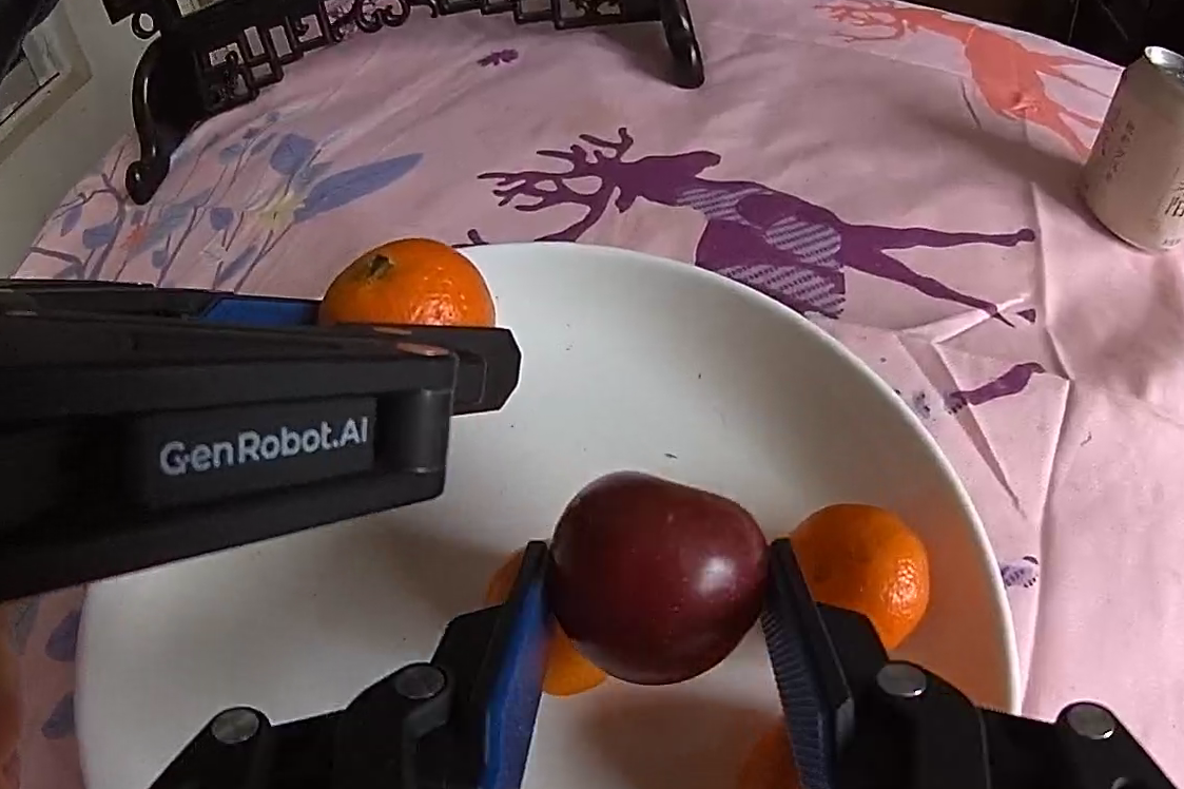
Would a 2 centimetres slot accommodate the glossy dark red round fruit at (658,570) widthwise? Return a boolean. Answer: False
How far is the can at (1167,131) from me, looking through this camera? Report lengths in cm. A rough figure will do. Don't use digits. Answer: Twenty centimetres
